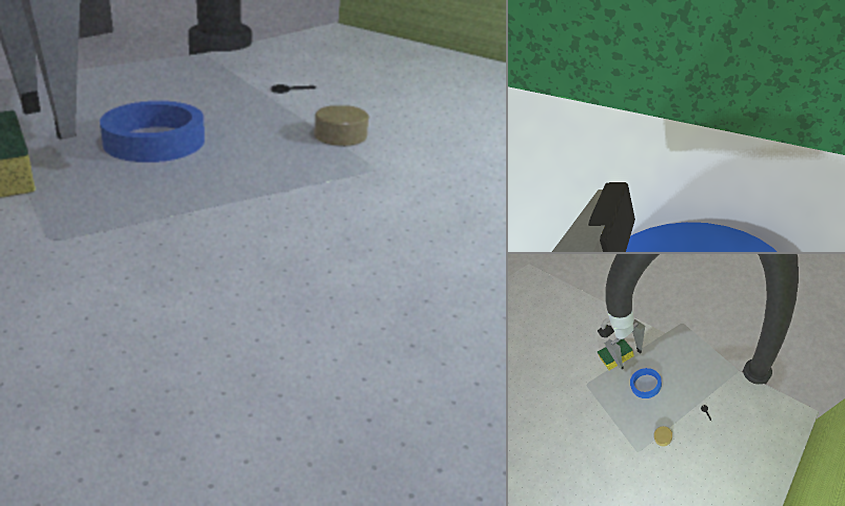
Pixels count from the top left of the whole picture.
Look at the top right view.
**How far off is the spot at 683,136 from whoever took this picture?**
It's roughly 12.7 cm from the lens.

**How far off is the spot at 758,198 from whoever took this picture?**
It's roughly 13.8 cm from the lens.

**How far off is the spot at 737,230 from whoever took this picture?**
It's roughly 14.8 cm from the lens.

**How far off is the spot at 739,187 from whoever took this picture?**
It's roughly 13.6 cm from the lens.

